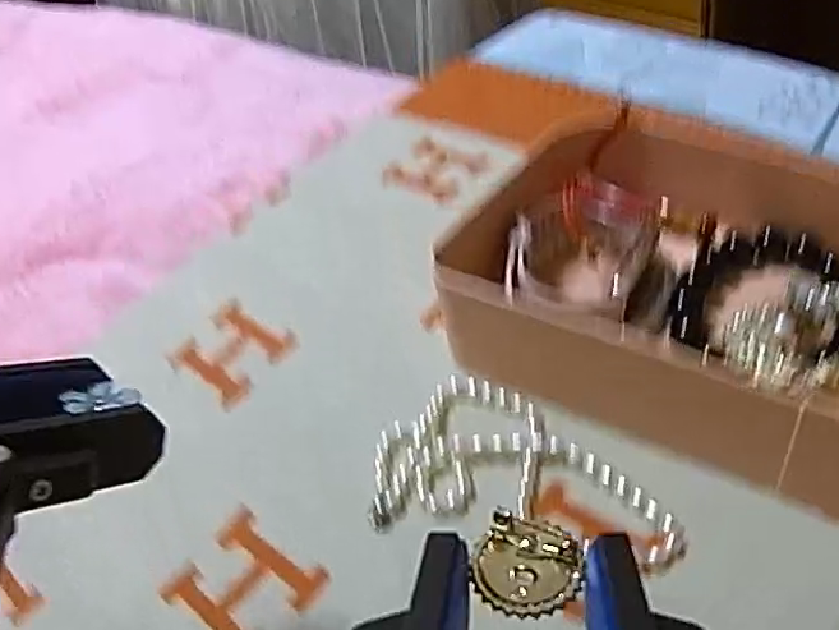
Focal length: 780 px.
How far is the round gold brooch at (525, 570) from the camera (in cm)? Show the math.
Real size: about 1.7 cm
Endpoints: (511, 616), (542, 520)
Size in the image = sqrt((542 - 511)^2 + (616 - 520)^2) = 101 px
Distance = focal length * real size / size in the image = 780 * 1.7 / 101 = 13.1 cm
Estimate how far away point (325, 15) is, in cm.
148.0
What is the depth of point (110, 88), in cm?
85.3
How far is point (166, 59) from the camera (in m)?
0.881
